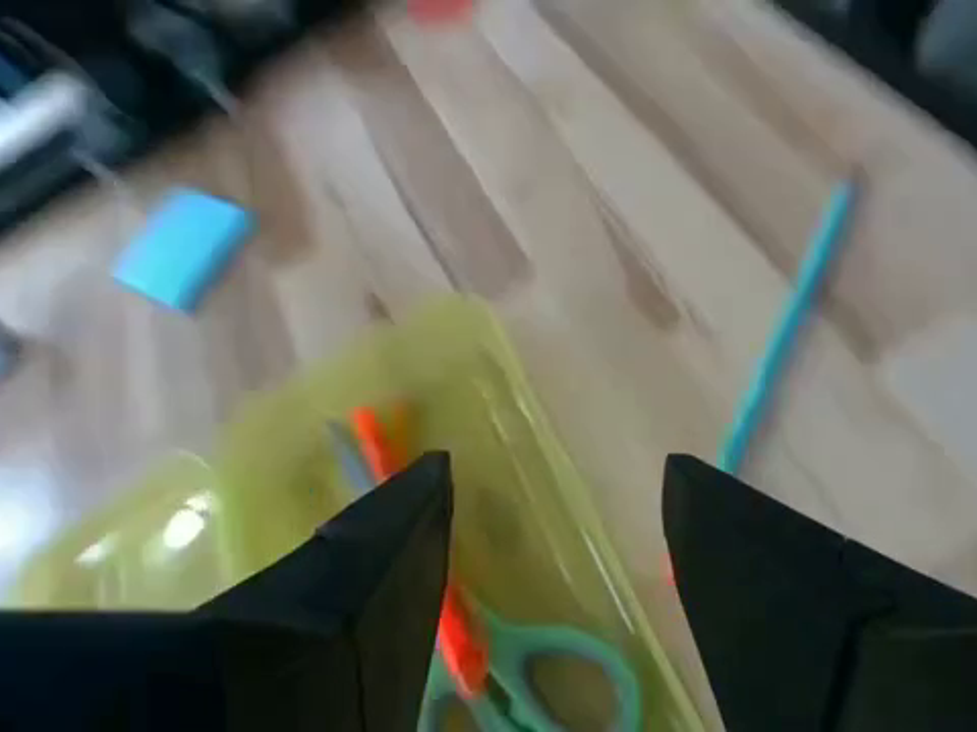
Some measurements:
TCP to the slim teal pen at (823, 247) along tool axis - 18.2 centimeters
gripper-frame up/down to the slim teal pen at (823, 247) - 1.1 centimeters up
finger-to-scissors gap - 15.6 centimeters
